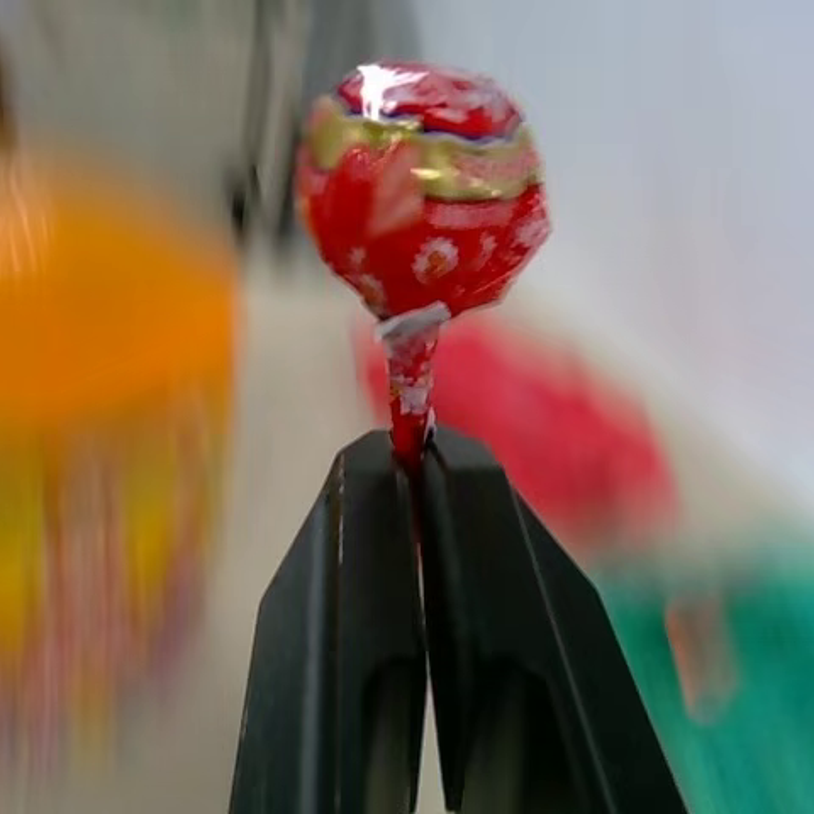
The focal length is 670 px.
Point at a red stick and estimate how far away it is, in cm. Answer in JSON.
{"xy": [423, 192], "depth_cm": 7.3}
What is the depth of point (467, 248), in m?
0.077
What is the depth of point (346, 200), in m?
0.075
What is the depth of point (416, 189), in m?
0.073
